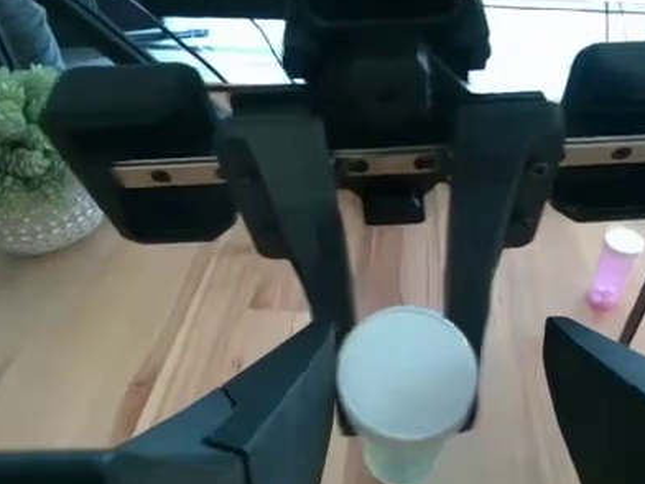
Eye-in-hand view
The cap is approximately 2.6 cm in width.
The nearer to the camera, of the pink bottle and the cap, is the cap.
